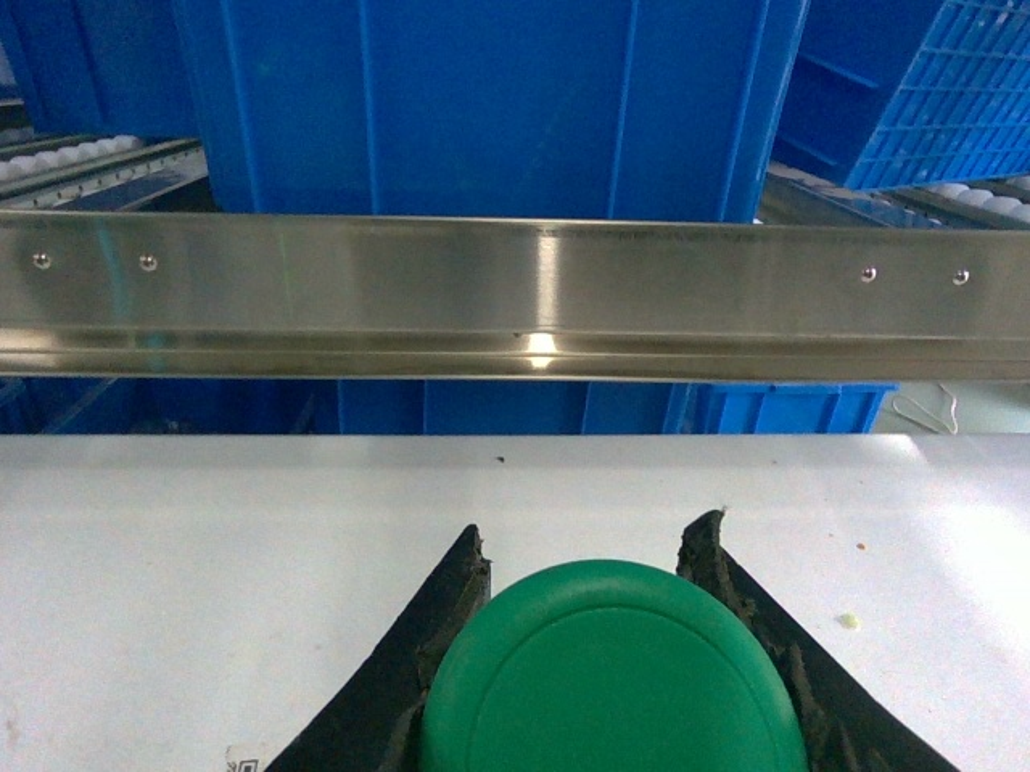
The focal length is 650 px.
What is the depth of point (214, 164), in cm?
35.0
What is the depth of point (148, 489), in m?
0.424
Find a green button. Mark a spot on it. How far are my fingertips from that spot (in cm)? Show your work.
Where the fingertips would meet: pixel (582, 543), depth ≈ 10.1 cm
Green button: pixel (612, 676), depth ≈ 6.5 cm
Forward = object depth − fingertip depth = 6.5 − 10.1 = -3.6 cm
Right of the fingertips ≈ 0.0 cm
Down from the fingertips ≈ 0.5 cm
Straight-line distance = √(forward² + right² + down²) = √((-3.6)² + 0.0² + 0.5²) = 3.6 cm
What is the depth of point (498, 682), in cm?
6.6
